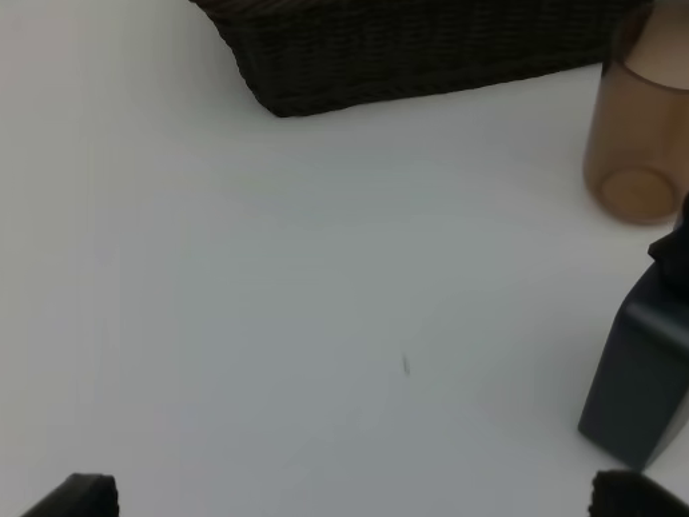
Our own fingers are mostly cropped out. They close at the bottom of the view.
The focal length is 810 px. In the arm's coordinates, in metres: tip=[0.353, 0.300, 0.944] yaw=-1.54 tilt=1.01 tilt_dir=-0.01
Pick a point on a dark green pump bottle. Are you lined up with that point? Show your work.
Dark green pump bottle: pixel (678, 365)
Going straight down, the gripper lands: below the image
Gap right in the image: about 0.125 m
Gap up in the image: about 0.096 m
Image right, in the arm's axes = (cos(yaw), sin(yaw)) = (cos(-1.54), sin(-1.54)) = (0.031, -1.000)
Image up, in the arm's axes = (-sin(yaw), cos(yaw)) = (1.000, 0.031)
Move = gap right * image right + gap up * image up = 0.125 * (0.031, -1.000) + 0.096 * (1.000, 0.031) = (0.100, -0.122) m
Goal = tip + move = (0.353, 0.300) + (0.100, -0.122) = (0.453, 0.178) m
Distance to move = sqrt(0.100^2 + (-0.122)^2) = 0.158 m
Lined up (within 0.02 m)? 0.158 >= 0.02, so no
